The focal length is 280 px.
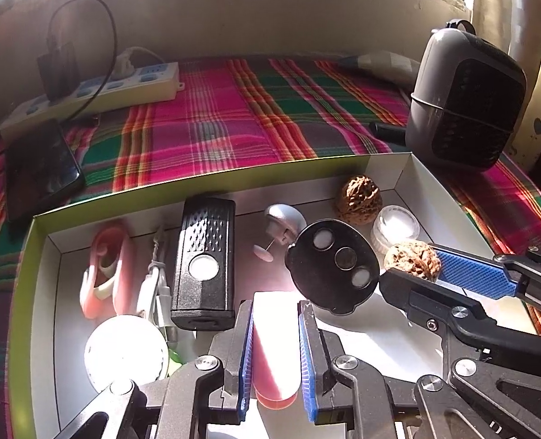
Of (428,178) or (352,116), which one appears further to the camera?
(352,116)

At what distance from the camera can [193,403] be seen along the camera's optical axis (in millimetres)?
58

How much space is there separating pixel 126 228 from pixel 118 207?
0.014 m

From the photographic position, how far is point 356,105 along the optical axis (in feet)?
1.000

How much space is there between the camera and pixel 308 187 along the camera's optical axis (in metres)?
0.165

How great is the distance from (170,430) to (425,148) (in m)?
0.254

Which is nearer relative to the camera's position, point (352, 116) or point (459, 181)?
point (459, 181)

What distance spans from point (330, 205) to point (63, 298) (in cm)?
17.1

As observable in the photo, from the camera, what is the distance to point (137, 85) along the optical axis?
10.07 inches

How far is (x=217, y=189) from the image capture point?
0.146m

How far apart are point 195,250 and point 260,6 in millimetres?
418

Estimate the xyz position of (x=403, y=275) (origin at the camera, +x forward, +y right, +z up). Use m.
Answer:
(0.108, 0.057, -0.023)

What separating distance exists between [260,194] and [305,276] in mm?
55

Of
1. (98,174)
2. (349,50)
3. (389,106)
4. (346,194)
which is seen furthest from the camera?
(349,50)

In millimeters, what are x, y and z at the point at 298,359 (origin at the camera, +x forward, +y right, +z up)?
(91, 10, -51)

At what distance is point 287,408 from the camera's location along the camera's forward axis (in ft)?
0.324

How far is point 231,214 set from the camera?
0.458 feet

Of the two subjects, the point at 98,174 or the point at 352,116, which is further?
the point at 352,116

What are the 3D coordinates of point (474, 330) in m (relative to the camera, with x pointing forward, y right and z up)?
(0.070, 0.069, -0.036)

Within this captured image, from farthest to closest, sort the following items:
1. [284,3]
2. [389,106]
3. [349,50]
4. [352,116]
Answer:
[349,50] → [284,3] → [389,106] → [352,116]

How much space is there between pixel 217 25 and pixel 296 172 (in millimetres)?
358

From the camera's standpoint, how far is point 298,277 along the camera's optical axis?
0.129 metres

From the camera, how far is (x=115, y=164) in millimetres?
195
